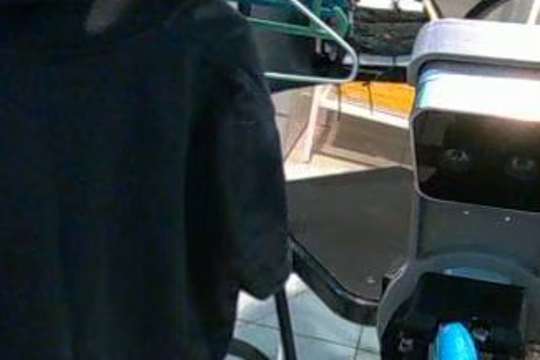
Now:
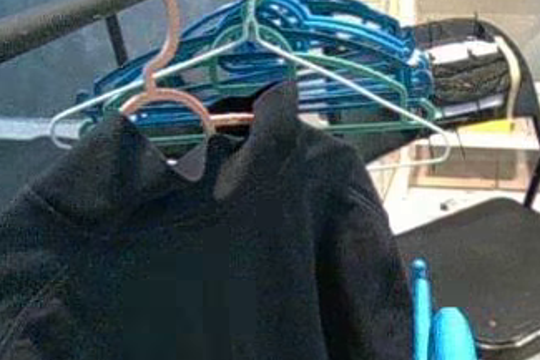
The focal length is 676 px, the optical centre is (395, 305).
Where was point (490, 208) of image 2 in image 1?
[389, 175]
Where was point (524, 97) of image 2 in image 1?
hidden
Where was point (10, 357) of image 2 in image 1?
out of view
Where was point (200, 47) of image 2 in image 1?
out of view
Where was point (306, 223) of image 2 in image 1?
[188, 98]
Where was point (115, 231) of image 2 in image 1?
out of view
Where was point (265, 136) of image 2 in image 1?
out of view
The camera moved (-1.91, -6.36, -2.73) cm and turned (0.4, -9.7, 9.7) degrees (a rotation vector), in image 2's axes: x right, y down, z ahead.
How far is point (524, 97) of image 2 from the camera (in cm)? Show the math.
In image 1: hidden, so can't triangulate
Estimated depth ~ 106.0 cm
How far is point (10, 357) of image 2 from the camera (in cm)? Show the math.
In image 1: out of view, so can't triangulate
Estimated depth ~ 40.5 cm
